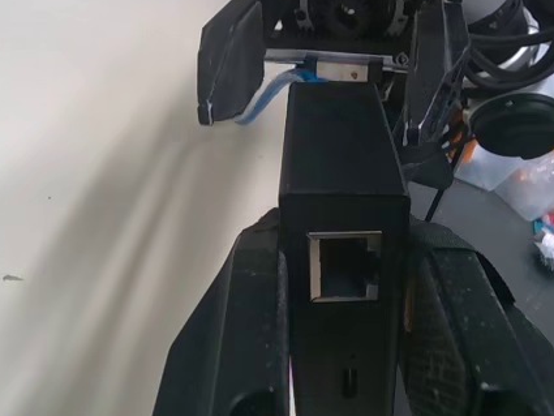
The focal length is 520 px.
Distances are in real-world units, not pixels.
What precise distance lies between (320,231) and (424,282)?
0.017m

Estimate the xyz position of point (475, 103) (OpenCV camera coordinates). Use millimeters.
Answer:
(135, -71, 343)

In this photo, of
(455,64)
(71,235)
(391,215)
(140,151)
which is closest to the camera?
(391,215)

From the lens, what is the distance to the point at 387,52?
0.170 meters

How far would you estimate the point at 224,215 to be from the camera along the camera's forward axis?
0.284 meters

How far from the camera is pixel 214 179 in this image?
0.302m

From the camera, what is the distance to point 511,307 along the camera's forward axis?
6.7 centimetres

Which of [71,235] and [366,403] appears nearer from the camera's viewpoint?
[366,403]

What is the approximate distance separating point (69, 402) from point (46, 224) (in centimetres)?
8.0

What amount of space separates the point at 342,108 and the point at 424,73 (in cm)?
3.7

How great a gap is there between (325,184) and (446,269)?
22 mm

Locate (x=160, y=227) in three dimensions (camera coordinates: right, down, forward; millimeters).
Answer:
(-56, 9, 255)

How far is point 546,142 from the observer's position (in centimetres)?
33.3

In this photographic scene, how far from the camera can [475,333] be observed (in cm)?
6.2

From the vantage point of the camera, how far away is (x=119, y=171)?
0.268m

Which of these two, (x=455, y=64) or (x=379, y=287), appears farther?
(x=455, y=64)

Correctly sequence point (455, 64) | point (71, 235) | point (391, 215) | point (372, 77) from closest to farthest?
point (391, 215) → point (455, 64) → point (372, 77) → point (71, 235)

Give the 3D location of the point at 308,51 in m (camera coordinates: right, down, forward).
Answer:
(0.011, -0.055, 0.179)

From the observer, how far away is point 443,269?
71 mm

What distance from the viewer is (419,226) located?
0.083 m

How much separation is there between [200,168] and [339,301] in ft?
0.748

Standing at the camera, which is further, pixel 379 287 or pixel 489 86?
pixel 489 86

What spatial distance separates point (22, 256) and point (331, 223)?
6.67 inches
